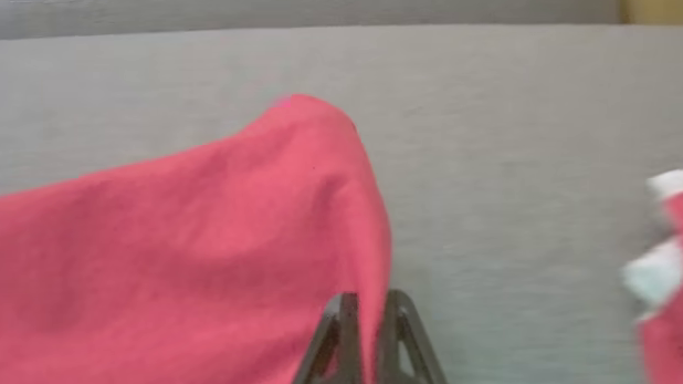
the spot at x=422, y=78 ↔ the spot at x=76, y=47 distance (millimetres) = 181
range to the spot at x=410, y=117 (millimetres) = 230
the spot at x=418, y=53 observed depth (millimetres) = 273
